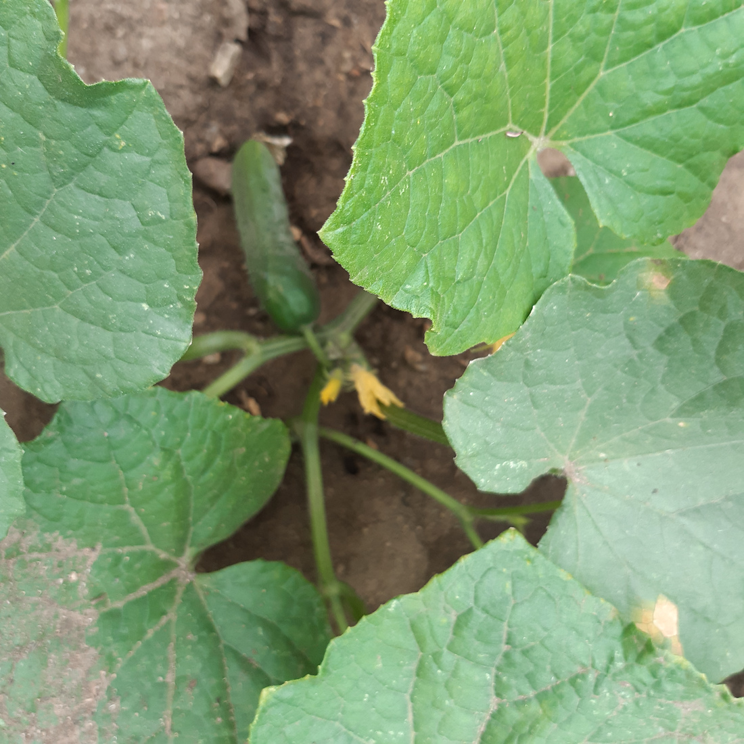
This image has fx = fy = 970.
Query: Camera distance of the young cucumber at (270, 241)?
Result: 48.3 centimeters
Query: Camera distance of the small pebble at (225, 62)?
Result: 49.9 centimeters
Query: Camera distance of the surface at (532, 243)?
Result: 37.3 centimeters
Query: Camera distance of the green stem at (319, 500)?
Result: 47.7 centimeters
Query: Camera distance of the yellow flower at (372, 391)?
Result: 46.5 centimeters
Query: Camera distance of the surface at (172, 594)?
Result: 39.5 centimeters
